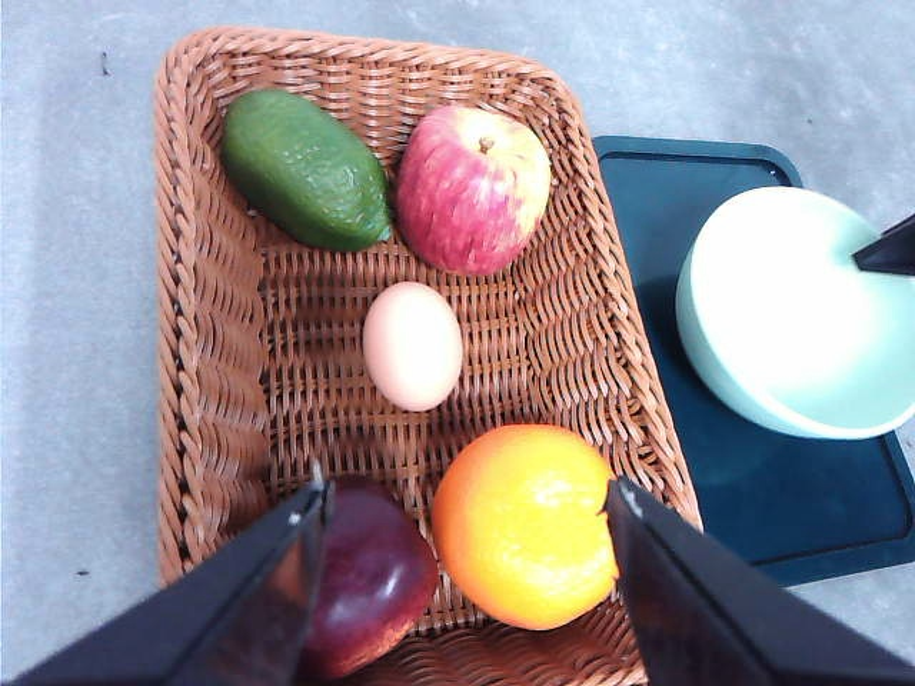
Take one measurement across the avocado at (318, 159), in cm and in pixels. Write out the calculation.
True span ≈ 5.5 cm
Opposite edges: (270, 219), (345, 126)
Span in the image = √((345 − 270)² + (219 − 126)²) = 119 px
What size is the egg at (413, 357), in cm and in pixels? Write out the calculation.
True span ≈ 5.7 cm
Opposite edges: (413, 282), (413, 410)
Span in the image = 410 − 282 = 128 px
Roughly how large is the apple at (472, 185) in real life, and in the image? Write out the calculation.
True span ≈ 7.4 cm
Opposite edges: (453, 270), (490, 112)
Span in the image = √((490 − 453)² + (270 − 112)²) = 162 px
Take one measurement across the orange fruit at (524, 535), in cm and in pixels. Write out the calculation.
True span ≈ 7.5 cm
Opposite edges: (518, 425), (529, 627)
Span in the image = √((529 − 518)² + (627 − 425)²) = 202 px
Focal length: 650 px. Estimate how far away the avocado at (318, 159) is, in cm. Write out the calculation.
Depth = focal length × true span ÷ span in the image = 650 × 5.5 ÷ 119 = 30.0 cm
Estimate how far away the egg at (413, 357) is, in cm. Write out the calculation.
Depth = focal length × true span ÷ span in the image = 650 × 5.7 ÷ 128 = 28.9 cm
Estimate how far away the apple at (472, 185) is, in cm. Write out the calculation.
Depth = focal length × true span ÷ span in the image = 650 × 7.4 ÷ 162 = 29.7 cm
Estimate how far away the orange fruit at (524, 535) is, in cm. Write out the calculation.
Depth = focal length × true span ÷ span in the image = 650 × 7.5 ÷ 202 = 24.1 cm
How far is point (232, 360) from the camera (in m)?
0.263
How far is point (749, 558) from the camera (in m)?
0.333
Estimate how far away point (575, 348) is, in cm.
31.2
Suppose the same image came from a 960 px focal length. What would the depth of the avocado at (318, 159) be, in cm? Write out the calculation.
Depth = focal length × true span ÷ span in the image = 960 × 5.5 ÷ 119 = 44.4 cm
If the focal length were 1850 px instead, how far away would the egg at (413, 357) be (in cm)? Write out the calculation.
Depth = focal length × true span ÷ span in the image = 1850 × 5.7 ÷ 128 = 82.4 cm
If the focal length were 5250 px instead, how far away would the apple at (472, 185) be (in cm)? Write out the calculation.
Depth = focal length × true span ÷ span in the image = 5250 × 7.4 ÷ 162 = 239.8 cm
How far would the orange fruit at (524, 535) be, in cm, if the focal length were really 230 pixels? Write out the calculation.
Depth = focal length × true span ÷ span in the image = 230 × 7.5 ÷ 202 = 8.5 cm
